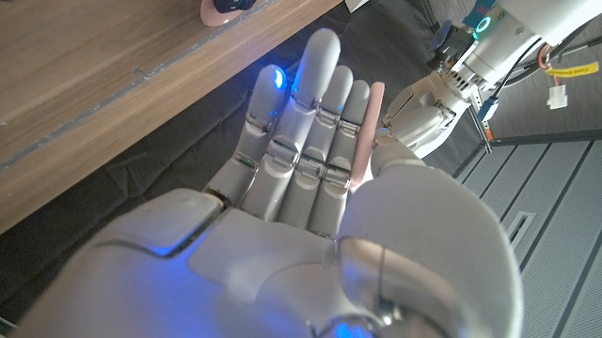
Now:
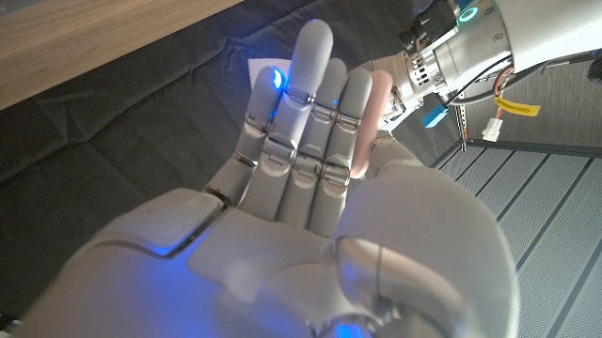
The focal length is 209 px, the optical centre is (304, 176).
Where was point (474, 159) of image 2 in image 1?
[505, 159]
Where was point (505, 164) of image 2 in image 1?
[543, 159]
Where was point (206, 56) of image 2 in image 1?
[232, 109]
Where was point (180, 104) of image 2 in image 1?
[213, 152]
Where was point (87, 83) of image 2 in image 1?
[142, 146]
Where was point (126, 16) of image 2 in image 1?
[173, 91]
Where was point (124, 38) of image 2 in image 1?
[170, 108]
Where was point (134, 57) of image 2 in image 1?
[176, 120]
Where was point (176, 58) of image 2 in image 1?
[208, 115]
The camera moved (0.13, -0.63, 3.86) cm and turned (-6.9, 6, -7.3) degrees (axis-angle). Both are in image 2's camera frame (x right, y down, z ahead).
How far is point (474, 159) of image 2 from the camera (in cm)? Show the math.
Same point in image 1: (505, 159)
Lens distortion: small
With the camera's turn undone = (505, 159) rotated by (6.9, -6, 7.3) degrees = (470, 159)
Disparity in x = 470 - 474 = -4 px, too small to triangulate
Estimated depth: about 172.9 cm
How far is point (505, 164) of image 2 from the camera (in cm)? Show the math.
Same point in image 1: (543, 159)
Lens distortion: small
With the camera's turn undone = (543, 159) rotated by (6.9, -6, 7.3) degrees = (501, 163)
Disparity in x = 501 - 505 = -4 px, too small to triangulate
Estimated depth: about 155.4 cm
